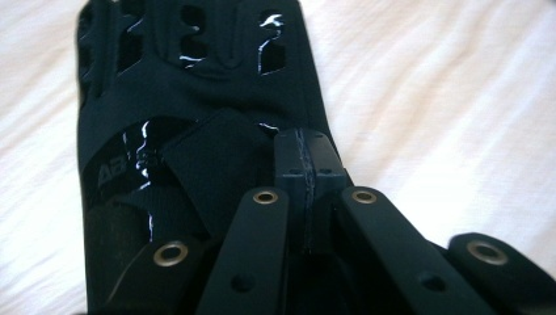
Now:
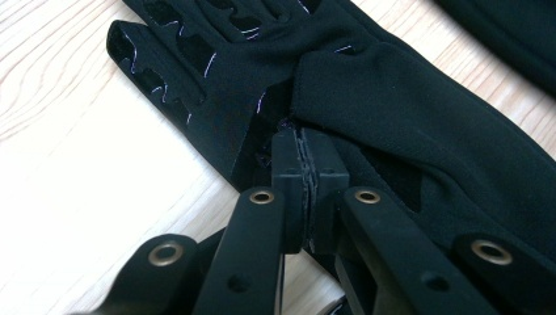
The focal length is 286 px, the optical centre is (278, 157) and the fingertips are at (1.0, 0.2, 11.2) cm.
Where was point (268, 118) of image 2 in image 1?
[460, 254]
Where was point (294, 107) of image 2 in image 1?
[468, 246]
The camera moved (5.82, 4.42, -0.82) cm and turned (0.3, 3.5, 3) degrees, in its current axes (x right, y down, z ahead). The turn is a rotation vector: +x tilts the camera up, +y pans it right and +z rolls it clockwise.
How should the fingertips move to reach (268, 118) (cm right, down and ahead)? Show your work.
Match in image 1: (460, 254)
Lens distortion: small
With the camera's turn undone = (460, 254) rotated by (-0.3, -3.5, -3) degrees = (441, 243)
Parallax in x = 441 - 268 = 173 px
Pixels from centre = 441 - 278 = 163 px
Depth = (focal length * move right - pixels from centre * move ahead) / parallax = (286 * 5.82 - 163 * (-0.82)) / 173 = (1664.52 - (-133.66)) / 173 = 1798.18 / 173 = 10.4 cm
Right of the camera = (x - centre x) * depth / focal length = (268 - 278) * 10.4 / 286 = -0.4 cm
Down from the camera = (y - centre y) * depth / focal length = (118 - 157) * 10.4 / 286 = -1.4 cm
Offset = (right, down, depth) - fingertips = (-0.4, -1.4, 10.4) - (1.0, 0.2, 11.2) = (-1.4, -1.6, -0.8) cm
Between the fingers? maybe
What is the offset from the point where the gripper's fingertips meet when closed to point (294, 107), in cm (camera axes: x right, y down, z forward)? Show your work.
Match in image 1: (468, 246)
Lens distortion: small
With the camera's turn undone = (468, 246) rotated by (-0.3, -3.5, -3) degrees = (448, 235)
Parallax in x = 448 - 294 = 154 px
Pixels from centre = 448 - 278 = 170 px
Depth = (focal length * move right - pixels from centre * move ahead) / parallax = (286 * 5.82 - 170 * (-0.82)) / 154 = (1664.52 - (-139.4)) / 154 = 1803.92 / 154 = 11.7 cm
Right of the camera = (x - centre x) * depth / focal length = (294 - 278) * 11.7 / 286 = 0.7 cm
Down from the camera = (y - centre y) * depth / focal length = (107 - 157) * 11.7 / 286 = -2.0 cm
Offset = (right, down, depth) - fingertips = (0.7, -2.0, 11.7) - (1.0, 0.2, 11.2) = (-0.3, -2.2, 0.5) cm
Between the fingers? no
